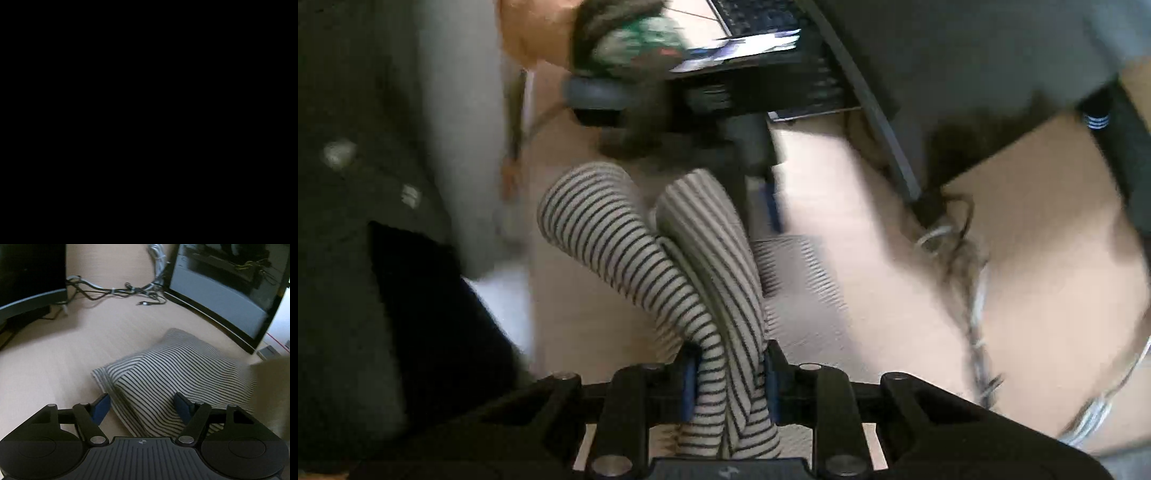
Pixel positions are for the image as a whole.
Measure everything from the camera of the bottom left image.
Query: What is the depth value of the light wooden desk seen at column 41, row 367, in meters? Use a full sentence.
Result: From where the picture was taken, the light wooden desk seen at column 41, row 367 is about 0.187 m away.
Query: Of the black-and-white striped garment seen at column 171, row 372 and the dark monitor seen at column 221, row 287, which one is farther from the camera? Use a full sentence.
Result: Of the dark monitor seen at column 221, row 287 and the black-and-white striped garment seen at column 171, row 372, the more remote from the camera is the dark monitor.
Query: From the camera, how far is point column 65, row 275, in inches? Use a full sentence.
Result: Measured from the camera, point column 65, row 275 is 5.8 in away.
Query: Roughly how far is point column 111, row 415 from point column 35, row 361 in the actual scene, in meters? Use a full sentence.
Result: The distance of point column 111, row 415 from point column 35, row 361 is about 0.155 m.
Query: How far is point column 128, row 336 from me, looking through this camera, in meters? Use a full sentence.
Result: The distance between the lens and point column 128, row 336 is 0.279 m.
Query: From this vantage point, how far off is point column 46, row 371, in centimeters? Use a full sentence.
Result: Along the camera's viewing axis, point column 46, row 371 is 18.6 cm out.
